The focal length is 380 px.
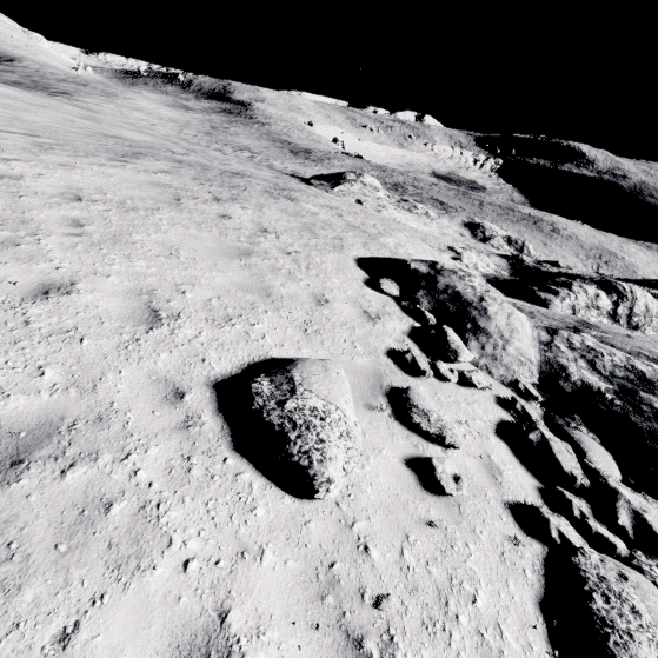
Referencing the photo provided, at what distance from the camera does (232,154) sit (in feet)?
140

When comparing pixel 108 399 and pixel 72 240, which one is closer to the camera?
pixel 108 399

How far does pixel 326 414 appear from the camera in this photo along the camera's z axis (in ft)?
13.4

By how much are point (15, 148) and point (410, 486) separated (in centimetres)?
1067

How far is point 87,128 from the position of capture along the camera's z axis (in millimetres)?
15727

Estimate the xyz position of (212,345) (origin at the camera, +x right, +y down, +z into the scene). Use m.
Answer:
(-1.47, 0.21, 4.79)

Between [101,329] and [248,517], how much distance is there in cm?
268

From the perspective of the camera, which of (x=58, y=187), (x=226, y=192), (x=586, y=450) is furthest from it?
(x=226, y=192)

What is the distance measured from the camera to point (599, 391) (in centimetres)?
826

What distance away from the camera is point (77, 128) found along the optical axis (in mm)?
14693

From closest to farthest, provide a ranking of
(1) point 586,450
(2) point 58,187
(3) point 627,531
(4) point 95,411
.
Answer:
(4) point 95,411
(3) point 627,531
(1) point 586,450
(2) point 58,187

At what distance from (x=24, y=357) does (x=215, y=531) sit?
95.1 inches

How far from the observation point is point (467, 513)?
420 cm

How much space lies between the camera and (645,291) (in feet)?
63.9

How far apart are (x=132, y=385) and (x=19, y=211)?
4234 millimetres

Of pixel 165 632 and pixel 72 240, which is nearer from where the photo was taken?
pixel 165 632

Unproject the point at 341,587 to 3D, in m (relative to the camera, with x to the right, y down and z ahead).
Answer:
(0.11, 2.04, 2.89)

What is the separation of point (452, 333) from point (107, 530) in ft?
23.0

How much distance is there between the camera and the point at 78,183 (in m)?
7.96

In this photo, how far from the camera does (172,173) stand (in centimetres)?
1239

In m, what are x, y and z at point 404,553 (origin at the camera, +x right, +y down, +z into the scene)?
(0.70, 2.08, 3.40)

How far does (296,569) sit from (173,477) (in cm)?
124

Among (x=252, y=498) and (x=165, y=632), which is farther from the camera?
(x=252, y=498)
